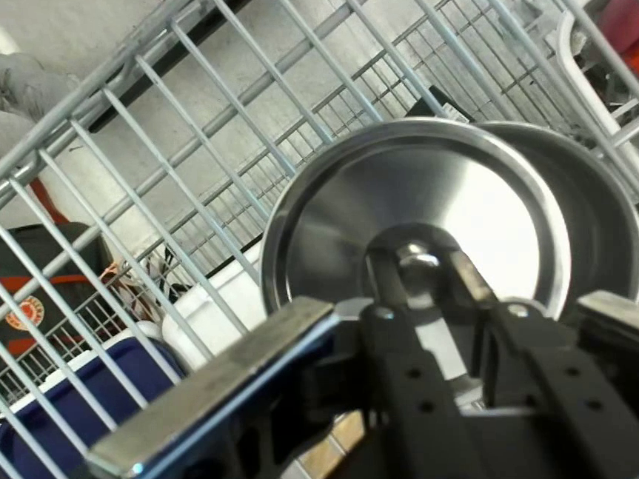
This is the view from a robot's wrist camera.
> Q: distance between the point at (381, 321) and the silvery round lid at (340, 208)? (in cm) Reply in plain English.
About 7.8 centimetres, straight-line.
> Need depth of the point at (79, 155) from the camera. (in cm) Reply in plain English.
About 103.9 centimetres.
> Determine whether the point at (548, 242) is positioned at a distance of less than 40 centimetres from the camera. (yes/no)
yes
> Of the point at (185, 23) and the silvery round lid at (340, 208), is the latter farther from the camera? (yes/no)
no
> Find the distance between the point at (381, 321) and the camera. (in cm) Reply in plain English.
About 12.1 centimetres from the camera.
